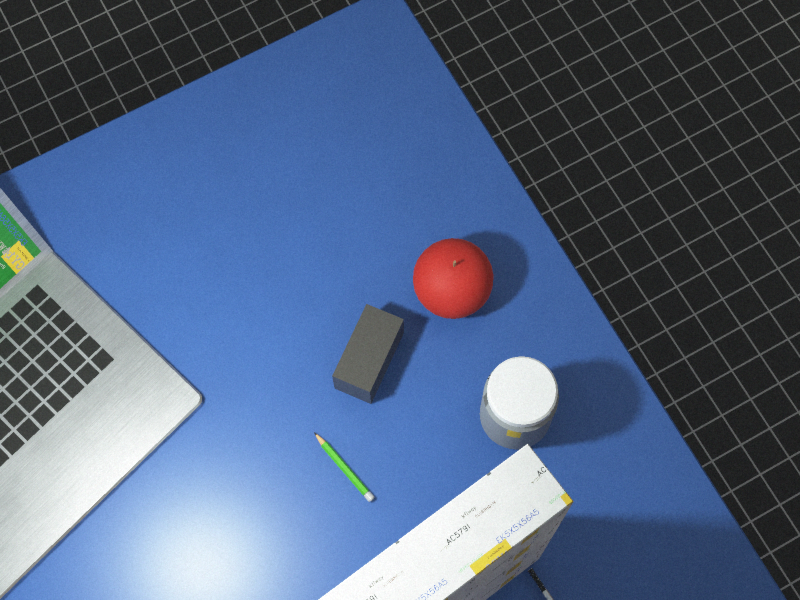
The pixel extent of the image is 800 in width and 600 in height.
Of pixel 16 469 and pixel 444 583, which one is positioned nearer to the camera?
pixel 444 583

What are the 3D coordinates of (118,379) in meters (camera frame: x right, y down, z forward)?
(-0.270, 0.076, 1.312)

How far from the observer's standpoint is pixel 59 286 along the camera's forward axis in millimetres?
1343

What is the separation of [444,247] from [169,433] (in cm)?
31.4

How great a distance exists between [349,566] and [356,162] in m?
0.409

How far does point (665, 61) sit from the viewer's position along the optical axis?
222.0 centimetres

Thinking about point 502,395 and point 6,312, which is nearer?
point 502,395

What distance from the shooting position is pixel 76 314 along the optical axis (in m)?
1.334

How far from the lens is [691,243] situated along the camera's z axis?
2116mm

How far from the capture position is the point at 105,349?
132.2cm

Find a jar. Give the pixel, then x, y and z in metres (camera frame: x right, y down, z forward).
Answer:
(519, 402), at (0.106, 0.091, 1.217)

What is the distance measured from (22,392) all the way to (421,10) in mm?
1171

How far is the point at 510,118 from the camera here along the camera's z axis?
218.8 cm

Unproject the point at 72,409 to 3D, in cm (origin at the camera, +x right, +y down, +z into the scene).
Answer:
(-31.1, 10.4, 130.2)

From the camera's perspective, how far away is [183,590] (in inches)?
49.52

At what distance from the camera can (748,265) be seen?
2104mm

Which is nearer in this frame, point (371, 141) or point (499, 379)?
point (499, 379)

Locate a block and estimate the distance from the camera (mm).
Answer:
(368,353), 1286 mm

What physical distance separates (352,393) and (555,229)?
2.917 ft
